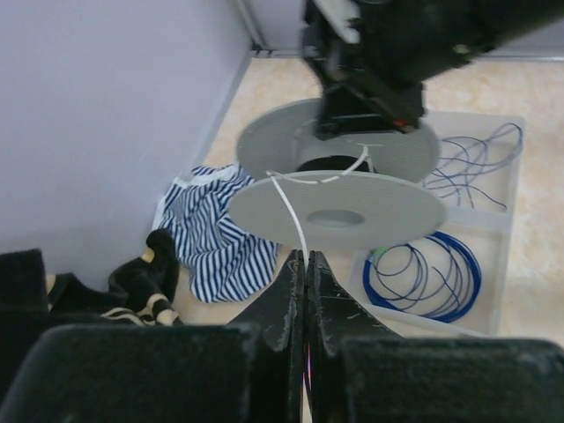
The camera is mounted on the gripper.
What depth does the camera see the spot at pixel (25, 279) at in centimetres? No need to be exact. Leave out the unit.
41
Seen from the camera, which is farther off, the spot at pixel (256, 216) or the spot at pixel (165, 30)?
spot at pixel (165, 30)
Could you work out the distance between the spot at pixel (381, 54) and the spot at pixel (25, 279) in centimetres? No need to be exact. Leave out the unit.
41
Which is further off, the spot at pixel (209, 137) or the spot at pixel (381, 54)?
spot at pixel (209, 137)
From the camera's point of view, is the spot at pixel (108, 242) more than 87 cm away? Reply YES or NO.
NO
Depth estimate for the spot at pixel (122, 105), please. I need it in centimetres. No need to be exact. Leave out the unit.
59
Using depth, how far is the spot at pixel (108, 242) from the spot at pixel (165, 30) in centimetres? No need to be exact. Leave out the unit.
35
